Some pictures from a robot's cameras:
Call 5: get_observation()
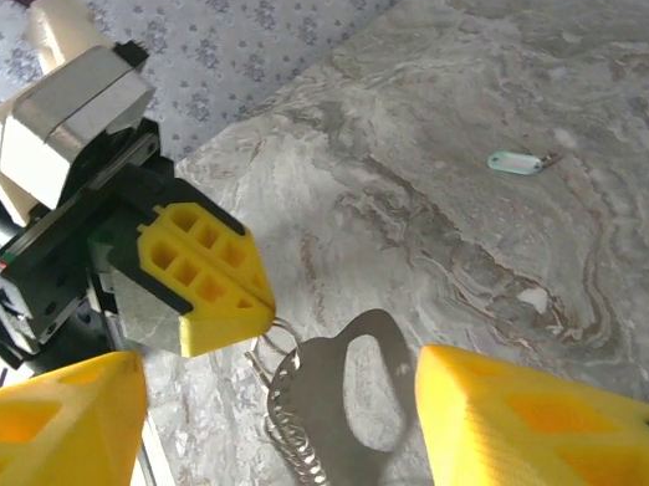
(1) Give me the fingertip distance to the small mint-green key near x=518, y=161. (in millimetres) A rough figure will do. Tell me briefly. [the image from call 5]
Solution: 424 millimetres in a straight line.
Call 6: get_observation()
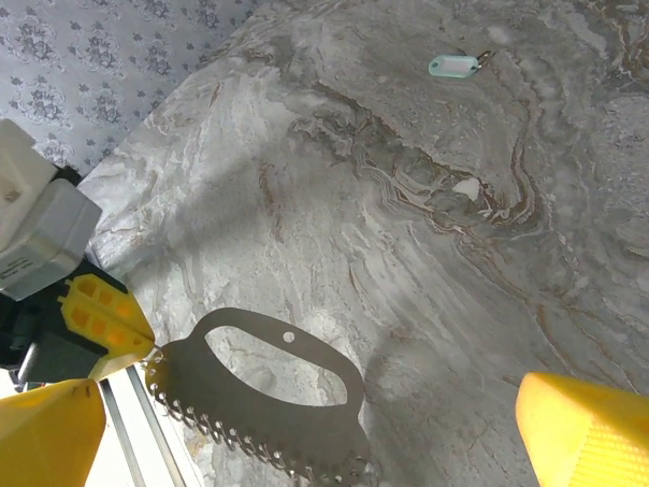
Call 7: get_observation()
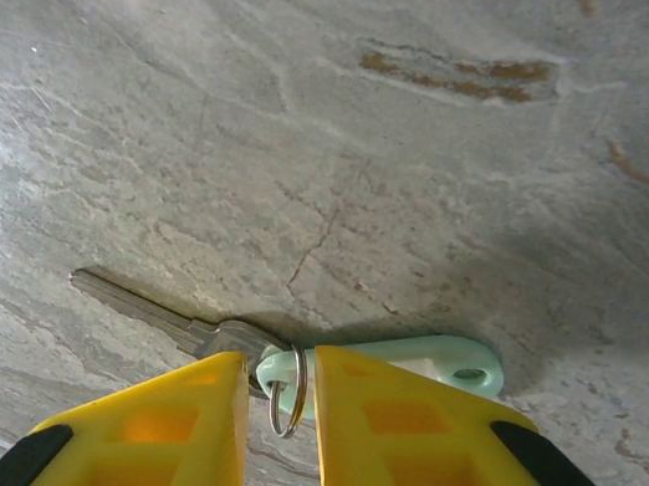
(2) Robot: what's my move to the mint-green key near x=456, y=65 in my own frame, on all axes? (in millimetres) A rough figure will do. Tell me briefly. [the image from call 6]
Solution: 141 millimetres right, 51 millimetres up and 355 millimetres forward from the fingertips.
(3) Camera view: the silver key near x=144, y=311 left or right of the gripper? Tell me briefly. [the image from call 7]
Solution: Left.
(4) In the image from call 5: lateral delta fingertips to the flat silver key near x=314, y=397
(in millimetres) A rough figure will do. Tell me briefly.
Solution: About 29 millimetres right.
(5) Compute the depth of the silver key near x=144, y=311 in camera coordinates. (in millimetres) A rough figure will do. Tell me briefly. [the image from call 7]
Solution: The silver key near x=144, y=311 sits about 106 millimetres away.
